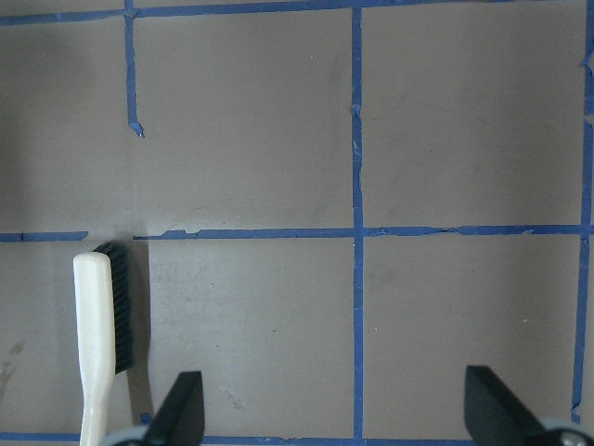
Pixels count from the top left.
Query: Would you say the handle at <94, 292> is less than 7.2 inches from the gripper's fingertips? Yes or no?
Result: no
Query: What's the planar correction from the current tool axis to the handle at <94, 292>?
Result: left 8.5 inches and down 1.6 inches
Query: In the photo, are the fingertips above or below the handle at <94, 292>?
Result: below
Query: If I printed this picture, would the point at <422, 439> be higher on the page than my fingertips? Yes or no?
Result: no
